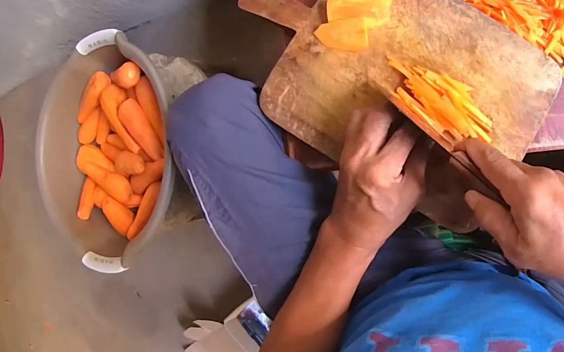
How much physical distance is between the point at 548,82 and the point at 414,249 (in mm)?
266

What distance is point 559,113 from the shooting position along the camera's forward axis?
0.329 meters

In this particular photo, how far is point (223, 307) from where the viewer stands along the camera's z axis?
1020 mm

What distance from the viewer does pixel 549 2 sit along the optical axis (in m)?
0.287

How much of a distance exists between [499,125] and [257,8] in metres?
0.323

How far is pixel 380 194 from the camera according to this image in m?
0.306

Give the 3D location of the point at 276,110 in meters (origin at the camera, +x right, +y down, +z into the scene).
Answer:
(-0.007, -0.073, 0.404)

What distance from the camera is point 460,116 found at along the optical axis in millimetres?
331

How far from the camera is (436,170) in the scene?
1.156ft

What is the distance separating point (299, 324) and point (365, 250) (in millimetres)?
106

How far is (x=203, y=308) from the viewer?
1045 millimetres

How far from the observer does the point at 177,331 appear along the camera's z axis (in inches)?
42.90

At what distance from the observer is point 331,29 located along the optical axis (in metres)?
0.372

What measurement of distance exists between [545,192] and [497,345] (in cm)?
13.1

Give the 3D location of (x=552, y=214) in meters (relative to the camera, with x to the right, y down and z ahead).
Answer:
(0.191, 0.030, 0.200)

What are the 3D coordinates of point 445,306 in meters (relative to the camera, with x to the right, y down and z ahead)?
(0.140, 0.120, 0.281)
